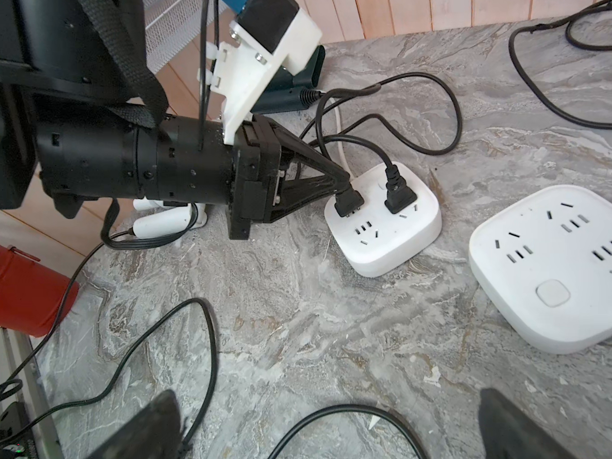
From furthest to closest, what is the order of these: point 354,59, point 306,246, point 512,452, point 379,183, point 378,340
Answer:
1. point 354,59
2. point 306,246
3. point 379,183
4. point 378,340
5. point 512,452

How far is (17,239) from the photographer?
54.3 centimetres

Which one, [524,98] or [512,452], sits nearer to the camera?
[512,452]

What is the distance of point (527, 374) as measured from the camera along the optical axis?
190mm

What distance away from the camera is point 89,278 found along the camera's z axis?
0.529 m

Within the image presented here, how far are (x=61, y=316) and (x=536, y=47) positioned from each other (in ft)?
2.464

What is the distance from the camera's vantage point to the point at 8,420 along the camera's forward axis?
0.402 metres

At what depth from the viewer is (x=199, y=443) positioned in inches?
10.88

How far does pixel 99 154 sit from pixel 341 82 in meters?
0.418

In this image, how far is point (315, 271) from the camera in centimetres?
32.0

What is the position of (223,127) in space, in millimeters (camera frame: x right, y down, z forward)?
(-54, -64, 210)

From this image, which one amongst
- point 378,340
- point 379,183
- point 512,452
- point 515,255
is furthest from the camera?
point 379,183

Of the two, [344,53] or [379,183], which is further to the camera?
[344,53]

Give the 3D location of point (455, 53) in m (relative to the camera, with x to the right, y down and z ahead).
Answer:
(0.213, -0.231, 0.413)

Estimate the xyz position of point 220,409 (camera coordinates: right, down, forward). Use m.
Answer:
(-0.078, 0.156, 0.285)

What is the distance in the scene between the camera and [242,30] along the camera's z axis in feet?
0.611

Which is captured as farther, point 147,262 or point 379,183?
point 147,262

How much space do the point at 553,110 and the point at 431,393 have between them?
0.274 meters

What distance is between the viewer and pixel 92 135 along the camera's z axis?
0.620 ft

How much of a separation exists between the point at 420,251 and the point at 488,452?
202 mm

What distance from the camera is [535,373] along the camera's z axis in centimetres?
18.8

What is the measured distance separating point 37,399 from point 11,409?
0.033 meters

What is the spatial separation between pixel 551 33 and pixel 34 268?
76.6 cm
